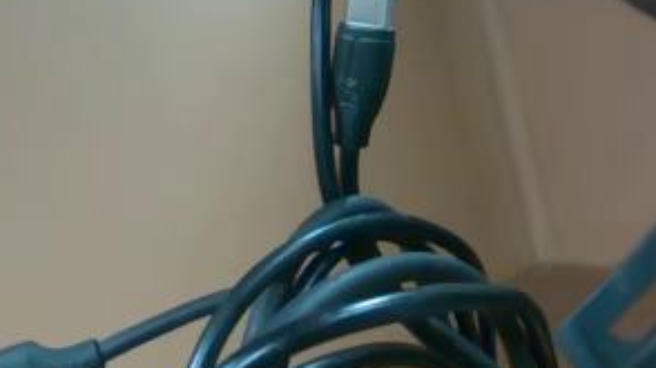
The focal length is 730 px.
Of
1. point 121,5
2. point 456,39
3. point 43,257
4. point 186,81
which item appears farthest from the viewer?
point 456,39

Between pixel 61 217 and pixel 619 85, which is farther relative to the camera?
pixel 619 85

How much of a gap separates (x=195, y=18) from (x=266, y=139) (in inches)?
5.96

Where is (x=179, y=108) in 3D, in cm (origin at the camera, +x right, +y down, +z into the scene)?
(-15.1, -7.7, 72.3)

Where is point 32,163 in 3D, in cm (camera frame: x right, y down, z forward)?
(-26.8, -1.9, 62.4)

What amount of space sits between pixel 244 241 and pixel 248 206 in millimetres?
39

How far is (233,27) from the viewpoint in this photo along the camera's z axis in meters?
0.765

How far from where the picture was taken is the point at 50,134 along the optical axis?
63.5 centimetres

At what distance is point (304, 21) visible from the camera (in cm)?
82.8

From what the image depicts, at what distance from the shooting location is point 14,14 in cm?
61.2

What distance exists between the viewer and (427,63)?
951 mm

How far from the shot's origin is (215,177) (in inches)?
29.62

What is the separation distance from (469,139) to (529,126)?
87 millimetres

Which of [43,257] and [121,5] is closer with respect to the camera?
[43,257]

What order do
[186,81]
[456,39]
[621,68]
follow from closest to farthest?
[186,81] → [621,68] → [456,39]

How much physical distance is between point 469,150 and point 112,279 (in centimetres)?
52.7

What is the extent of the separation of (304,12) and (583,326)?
63.5 centimetres

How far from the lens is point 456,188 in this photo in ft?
3.253

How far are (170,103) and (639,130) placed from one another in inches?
22.12

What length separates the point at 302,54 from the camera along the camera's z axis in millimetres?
826

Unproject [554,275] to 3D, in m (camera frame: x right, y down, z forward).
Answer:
(0.301, 0.125, 1.053)

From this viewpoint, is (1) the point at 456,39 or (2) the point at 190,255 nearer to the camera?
(2) the point at 190,255

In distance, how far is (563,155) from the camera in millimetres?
1012
